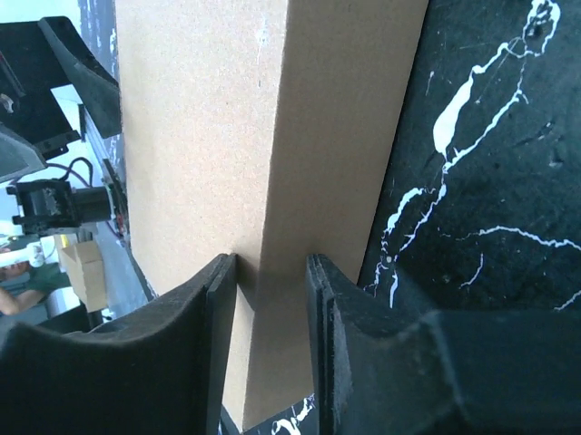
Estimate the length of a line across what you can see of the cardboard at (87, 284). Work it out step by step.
Physical size ≈ 20.2 cm
Endpoints: (77, 243), (94, 311)
Apparent size = sqrt((94 - 77)^2 + (311 - 243)^2) = 70 px
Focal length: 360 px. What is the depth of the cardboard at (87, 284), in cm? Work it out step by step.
Depth = focal length * physical size / apparent size = 360 * 20.2 / 70 = 103.9 cm
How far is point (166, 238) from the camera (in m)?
0.214
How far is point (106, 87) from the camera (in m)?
0.284
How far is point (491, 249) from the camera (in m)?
0.124
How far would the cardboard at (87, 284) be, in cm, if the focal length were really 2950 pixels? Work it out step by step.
Depth = focal length * physical size / apparent size = 2950 * 20.2 / 70 = 851.3 cm
